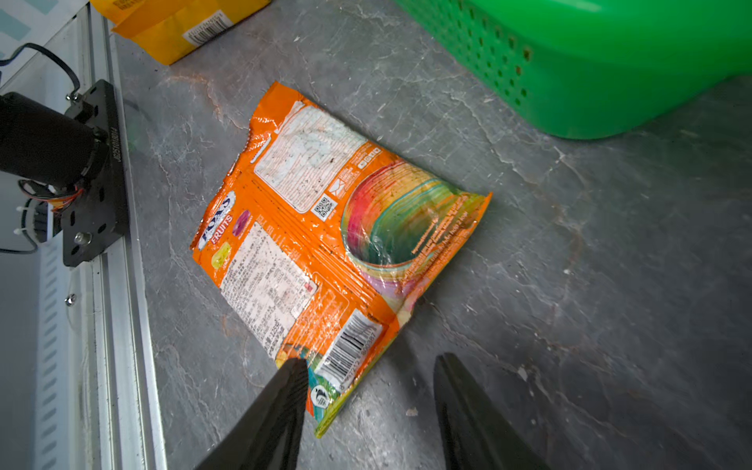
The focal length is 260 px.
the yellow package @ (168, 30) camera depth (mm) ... 244
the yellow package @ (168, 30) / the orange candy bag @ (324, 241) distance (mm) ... 264
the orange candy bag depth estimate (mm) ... 139
